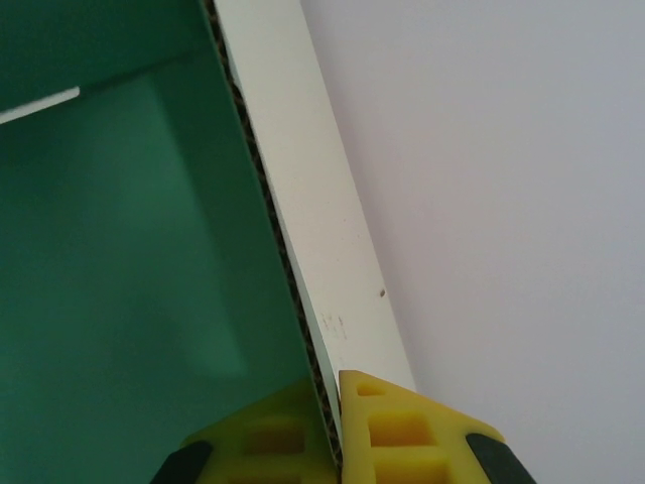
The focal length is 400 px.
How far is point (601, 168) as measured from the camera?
0.33 metres

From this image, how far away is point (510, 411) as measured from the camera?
0.42 meters

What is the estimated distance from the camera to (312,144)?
0.34 m

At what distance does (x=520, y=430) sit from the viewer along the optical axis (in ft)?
1.38

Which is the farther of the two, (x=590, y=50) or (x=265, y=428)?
(x=590, y=50)

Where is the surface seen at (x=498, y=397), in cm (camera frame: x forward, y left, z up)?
(42.0, -18.7, -16.8)

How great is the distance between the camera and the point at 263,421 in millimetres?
71

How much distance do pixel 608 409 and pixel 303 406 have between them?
17.13 inches

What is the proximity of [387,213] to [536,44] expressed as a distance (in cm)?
19.5

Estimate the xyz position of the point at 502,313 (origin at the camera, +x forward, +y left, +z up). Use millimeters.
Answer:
(394, -179, -72)

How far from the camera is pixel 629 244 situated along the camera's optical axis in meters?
0.34

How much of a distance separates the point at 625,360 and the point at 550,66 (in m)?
0.28

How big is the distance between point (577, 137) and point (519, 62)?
81 millimetres

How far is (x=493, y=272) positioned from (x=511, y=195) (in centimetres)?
7.8

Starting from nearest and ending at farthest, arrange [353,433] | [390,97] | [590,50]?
[353,433] → [590,50] → [390,97]

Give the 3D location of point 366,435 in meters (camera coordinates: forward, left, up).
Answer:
(0.065, -0.007, -0.032)

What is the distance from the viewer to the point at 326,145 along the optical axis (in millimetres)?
370

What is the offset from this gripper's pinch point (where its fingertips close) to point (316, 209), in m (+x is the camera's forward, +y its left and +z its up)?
(0.233, 0.007, 0.062)

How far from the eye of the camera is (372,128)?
39.5 cm

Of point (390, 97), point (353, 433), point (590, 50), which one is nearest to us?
point (353, 433)

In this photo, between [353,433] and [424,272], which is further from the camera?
[424,272]

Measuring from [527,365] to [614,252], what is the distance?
5.44 inches

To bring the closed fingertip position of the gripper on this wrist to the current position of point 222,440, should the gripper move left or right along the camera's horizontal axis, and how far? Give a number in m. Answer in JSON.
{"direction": "left", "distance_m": 0.018}

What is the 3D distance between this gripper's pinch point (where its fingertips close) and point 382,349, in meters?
0.31

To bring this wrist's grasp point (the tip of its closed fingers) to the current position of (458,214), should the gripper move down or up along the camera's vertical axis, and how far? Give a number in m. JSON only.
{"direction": "up", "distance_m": 0.062}

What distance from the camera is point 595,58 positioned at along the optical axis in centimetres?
31.2

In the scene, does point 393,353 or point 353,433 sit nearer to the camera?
point 353,433
